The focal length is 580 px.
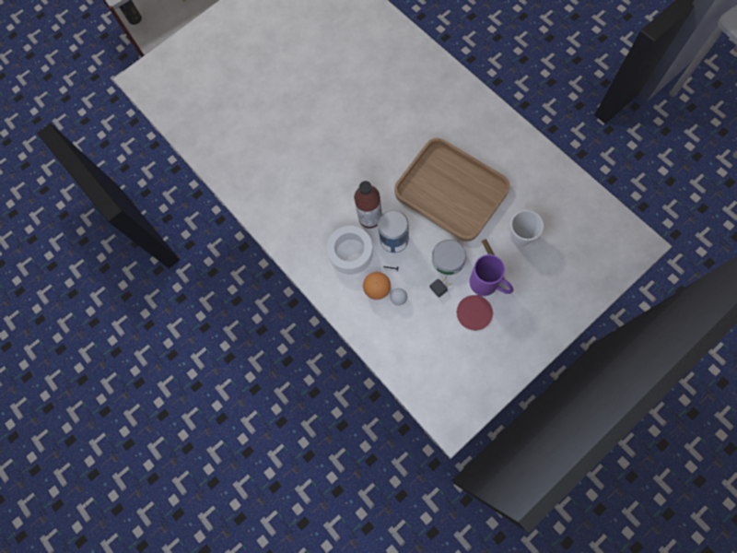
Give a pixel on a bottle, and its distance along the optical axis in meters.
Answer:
(368,205), 1.383 meters

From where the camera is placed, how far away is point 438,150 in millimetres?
1561

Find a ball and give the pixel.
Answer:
(398,297)

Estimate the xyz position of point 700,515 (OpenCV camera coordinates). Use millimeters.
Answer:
(1191, 858, 2095)

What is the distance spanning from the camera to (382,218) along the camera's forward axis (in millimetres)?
1399

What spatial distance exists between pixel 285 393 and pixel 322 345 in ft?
0.789

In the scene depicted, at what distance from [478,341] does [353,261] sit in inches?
14.22

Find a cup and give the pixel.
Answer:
(525,228)

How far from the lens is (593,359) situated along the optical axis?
1801mm

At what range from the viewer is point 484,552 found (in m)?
2.107

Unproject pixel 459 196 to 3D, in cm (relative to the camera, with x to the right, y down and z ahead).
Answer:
(23.6, -20.7, 151.9)

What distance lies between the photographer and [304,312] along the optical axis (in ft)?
7.915

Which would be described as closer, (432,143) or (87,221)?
(432,143)

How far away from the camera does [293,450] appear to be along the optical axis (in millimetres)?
2255

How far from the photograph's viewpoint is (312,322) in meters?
2.399

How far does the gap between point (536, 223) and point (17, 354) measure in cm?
218.3

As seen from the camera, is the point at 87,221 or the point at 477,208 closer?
the point at 477,208

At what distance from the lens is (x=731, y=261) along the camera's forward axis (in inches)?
51.03

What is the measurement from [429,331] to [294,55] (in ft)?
2.922

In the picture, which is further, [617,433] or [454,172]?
[454,172]

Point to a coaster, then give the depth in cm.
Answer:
[474, 312], 142.5 cm
